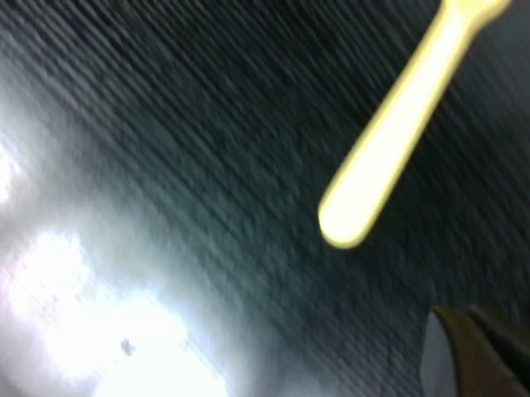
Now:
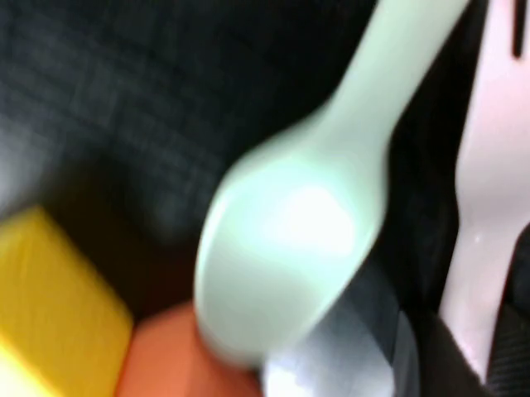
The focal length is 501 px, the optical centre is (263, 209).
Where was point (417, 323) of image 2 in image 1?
on the gripper
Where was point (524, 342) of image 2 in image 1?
on the gripper
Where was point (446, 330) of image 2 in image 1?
on the gripper
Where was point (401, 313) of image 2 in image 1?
on the gripper
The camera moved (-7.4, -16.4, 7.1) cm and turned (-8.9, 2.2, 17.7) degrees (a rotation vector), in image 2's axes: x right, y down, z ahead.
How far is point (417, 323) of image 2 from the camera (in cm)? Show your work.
Same point in image 1: it moves with the camera, so can't triangulate
Depth by eye ≈ 10.4 cm
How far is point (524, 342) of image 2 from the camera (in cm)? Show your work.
Same point in image 1: it moves with the camera, so can't triangulate
Depth by eye ≈ 10.3 cm
